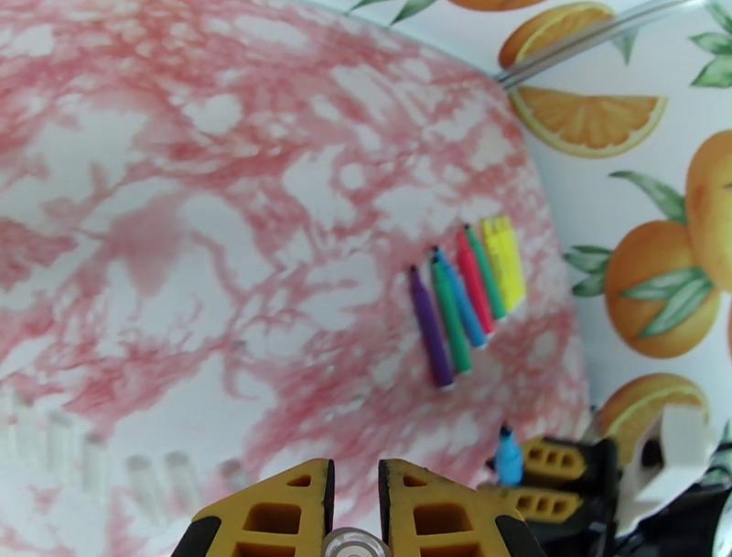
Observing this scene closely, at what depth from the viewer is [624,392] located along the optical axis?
2.089ft

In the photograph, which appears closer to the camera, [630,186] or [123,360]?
[123,360]

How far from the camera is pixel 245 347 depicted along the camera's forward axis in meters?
0.249

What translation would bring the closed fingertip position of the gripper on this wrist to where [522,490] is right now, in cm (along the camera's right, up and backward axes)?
(9.2, -7.0, -9.2)

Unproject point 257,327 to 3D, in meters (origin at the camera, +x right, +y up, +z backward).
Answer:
(-0.068, -0.030, -0.258)

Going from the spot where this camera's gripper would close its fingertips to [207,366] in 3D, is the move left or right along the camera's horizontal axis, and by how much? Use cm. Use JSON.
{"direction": "left", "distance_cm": 9.8}

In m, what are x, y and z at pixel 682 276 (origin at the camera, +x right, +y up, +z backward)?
(0.600, 0.014, -0.516)

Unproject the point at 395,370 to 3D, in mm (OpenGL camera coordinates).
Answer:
(32, -74, -329)

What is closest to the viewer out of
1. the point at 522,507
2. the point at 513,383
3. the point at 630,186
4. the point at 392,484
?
the point at 392,484

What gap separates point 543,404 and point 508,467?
37.8 cm

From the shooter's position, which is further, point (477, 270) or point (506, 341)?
point (506, 341)

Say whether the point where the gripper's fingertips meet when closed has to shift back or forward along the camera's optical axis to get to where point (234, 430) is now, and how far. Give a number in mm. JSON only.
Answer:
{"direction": "forward", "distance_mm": 141}

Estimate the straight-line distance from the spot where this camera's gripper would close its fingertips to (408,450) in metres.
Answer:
0.254

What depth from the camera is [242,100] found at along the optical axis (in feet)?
0.927

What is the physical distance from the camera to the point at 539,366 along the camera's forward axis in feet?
1.665

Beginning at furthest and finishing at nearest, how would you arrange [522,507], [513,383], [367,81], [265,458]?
[513,383] > [367,81] > [265,458] > [522,507]

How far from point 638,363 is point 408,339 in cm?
59.3

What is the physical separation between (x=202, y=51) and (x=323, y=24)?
168mm

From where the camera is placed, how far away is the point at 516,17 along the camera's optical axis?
48.7 centimetres

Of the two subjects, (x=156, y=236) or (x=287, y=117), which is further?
(x=287, y=117)

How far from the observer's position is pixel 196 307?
23.3 cm

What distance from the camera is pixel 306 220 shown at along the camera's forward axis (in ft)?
0.990

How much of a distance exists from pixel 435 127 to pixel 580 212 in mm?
407

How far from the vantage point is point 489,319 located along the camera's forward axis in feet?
1.354

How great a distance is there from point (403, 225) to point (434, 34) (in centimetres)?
38.0

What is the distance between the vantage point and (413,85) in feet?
1.453

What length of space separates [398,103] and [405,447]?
363mm
